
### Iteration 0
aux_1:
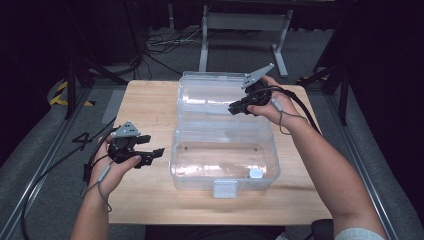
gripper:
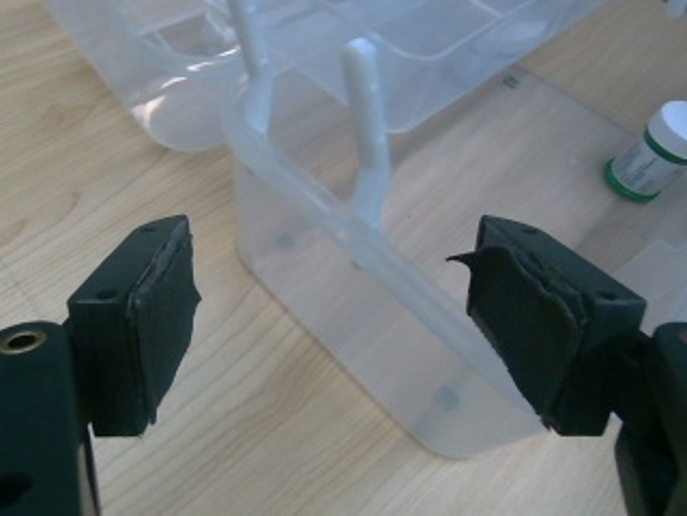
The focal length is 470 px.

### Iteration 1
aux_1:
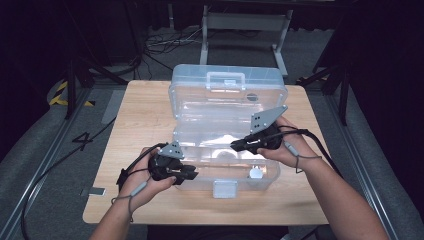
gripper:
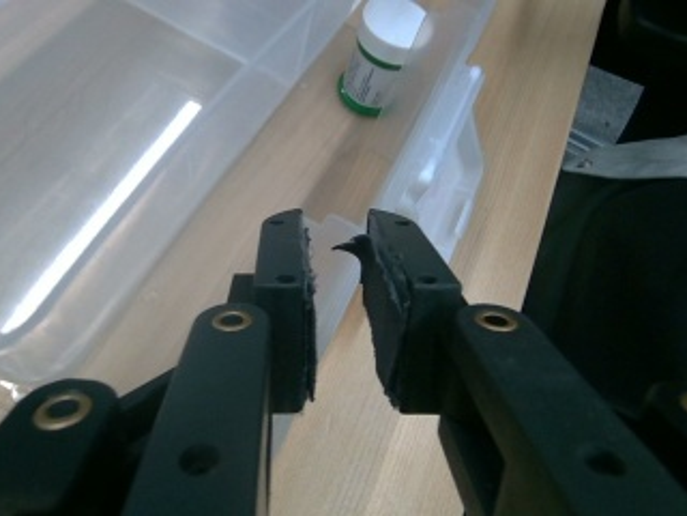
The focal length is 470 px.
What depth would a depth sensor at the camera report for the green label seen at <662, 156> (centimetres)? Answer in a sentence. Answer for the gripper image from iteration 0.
The camera sees the green label seen at <662, 156> at a depth of 30.9 centimetres.
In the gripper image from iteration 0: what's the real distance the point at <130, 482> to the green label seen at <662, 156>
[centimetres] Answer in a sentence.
The segment joining the point at <130, 482> and the green label seen at <662, 156> has a length of 35.2 centimetres.
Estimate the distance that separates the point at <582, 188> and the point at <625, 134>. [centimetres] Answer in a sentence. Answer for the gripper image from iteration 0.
The point at <582, 188> and the point at <625, 134> are 8.3 centimetres apart.
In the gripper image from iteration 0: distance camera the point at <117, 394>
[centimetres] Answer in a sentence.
The distance between the lens and the point at <117, 394> is 7.3 centimetres.
